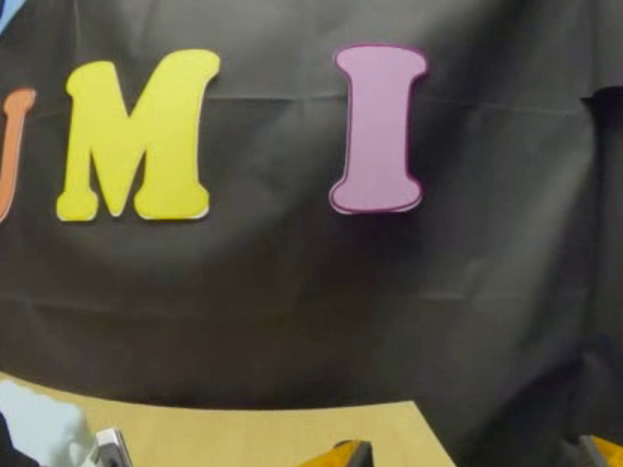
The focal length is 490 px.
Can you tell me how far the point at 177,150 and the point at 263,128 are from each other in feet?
0.530

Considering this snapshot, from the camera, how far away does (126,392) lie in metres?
0.898

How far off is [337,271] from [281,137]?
0.284 metres

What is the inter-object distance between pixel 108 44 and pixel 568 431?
136.1cm

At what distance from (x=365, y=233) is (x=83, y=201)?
0.542m

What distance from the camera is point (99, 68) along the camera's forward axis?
0.849m

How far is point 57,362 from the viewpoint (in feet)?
2.830

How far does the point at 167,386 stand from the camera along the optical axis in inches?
35.53

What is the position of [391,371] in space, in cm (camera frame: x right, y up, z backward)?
(14.2, -29.2, -89.1)

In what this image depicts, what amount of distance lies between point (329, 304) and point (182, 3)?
0.702m

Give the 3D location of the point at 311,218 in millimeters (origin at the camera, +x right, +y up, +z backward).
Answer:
(0, 31, -866)

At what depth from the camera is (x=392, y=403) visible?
34.89 inches

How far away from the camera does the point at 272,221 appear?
0.861m

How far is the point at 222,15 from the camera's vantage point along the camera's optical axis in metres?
0.838

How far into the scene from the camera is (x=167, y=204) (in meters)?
0.875

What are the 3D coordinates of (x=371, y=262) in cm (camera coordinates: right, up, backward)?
(10.7, -5.6, -88.1)

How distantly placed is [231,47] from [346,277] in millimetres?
518

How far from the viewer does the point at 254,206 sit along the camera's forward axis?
0.863 metres
